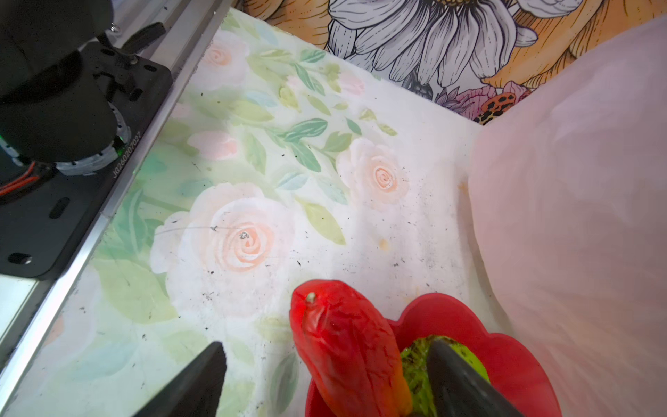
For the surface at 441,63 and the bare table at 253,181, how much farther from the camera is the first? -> 17 centimetres
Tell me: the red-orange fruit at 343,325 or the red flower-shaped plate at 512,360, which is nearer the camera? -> The red-orange fruit
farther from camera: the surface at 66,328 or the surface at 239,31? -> The surface at 239,31
